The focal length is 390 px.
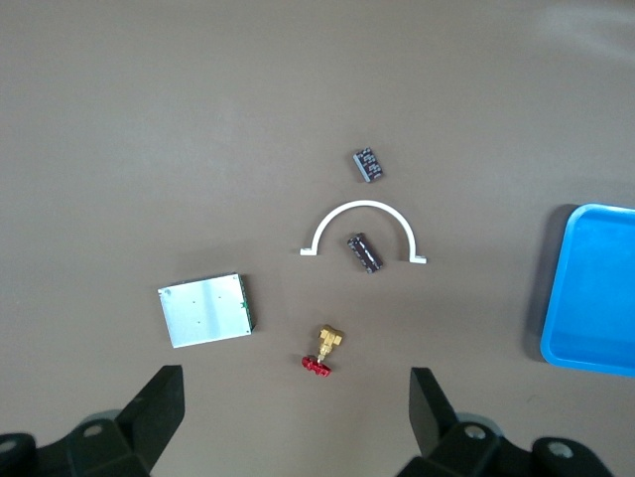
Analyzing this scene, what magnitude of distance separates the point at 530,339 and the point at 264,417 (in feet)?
1.54

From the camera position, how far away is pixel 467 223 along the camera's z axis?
0.62 metres

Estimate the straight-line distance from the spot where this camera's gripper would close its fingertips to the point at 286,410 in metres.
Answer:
0.55

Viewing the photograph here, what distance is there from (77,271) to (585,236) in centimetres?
83.5

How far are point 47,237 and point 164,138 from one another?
10.09 inches

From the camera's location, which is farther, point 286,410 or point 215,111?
point 286,410

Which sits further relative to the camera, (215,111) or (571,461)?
(215,111)

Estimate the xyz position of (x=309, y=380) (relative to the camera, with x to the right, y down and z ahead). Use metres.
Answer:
(-0.020, 0.233, 0.652)

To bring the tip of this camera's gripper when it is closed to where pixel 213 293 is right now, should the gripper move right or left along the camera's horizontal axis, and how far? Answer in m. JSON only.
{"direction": "left", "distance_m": 0.156}

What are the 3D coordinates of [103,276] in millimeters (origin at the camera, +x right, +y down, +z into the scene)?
(-361, 56, 636)

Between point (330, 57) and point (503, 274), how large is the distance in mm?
443

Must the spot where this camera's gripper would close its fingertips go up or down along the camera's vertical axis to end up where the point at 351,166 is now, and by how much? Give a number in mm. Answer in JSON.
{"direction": "up", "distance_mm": 183}

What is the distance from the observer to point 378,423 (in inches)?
25.97

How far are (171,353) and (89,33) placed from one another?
52.5cm

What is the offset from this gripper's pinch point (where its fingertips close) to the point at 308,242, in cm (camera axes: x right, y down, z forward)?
(-1.0, -6.2, 46.1)

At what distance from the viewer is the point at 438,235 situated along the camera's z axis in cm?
62.0

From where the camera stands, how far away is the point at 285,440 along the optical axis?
26.20 inches

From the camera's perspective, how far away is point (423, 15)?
0.58 meters

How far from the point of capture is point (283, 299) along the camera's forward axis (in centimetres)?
63.7

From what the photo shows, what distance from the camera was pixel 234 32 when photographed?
0.59 metres

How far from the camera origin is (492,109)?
596 millimetres

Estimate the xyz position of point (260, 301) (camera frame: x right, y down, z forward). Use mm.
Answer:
(-100, 97, 637)

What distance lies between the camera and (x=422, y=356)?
644mm

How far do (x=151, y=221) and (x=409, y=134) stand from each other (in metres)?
0.44

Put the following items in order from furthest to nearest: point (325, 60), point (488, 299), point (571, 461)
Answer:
point (488, 299) > point (325, 60) > point (571, 461)

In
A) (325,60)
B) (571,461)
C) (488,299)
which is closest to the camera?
(571,461)
